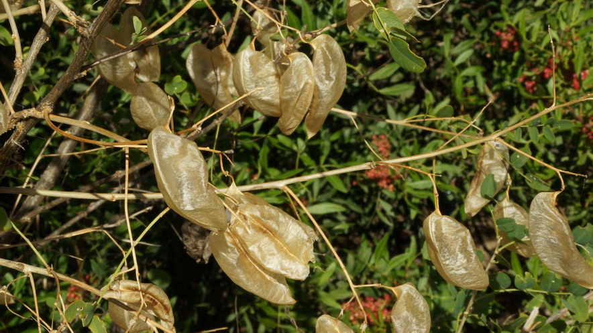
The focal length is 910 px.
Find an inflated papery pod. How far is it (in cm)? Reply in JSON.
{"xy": [184, 179], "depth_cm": 44.3}
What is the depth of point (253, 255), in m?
0.479
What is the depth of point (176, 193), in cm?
44.2
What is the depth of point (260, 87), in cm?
50.1
